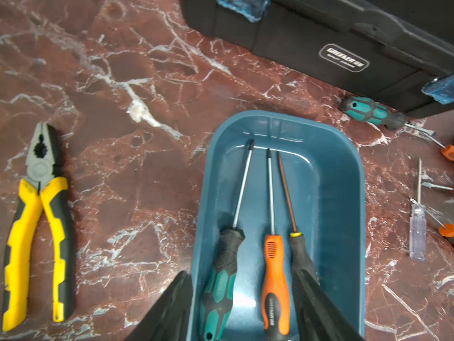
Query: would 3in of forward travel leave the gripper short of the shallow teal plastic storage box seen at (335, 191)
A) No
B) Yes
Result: B
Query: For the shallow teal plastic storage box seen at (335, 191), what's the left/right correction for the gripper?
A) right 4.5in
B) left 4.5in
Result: A
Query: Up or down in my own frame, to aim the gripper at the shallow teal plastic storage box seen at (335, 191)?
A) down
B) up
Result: A
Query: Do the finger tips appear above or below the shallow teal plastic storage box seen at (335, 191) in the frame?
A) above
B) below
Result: B
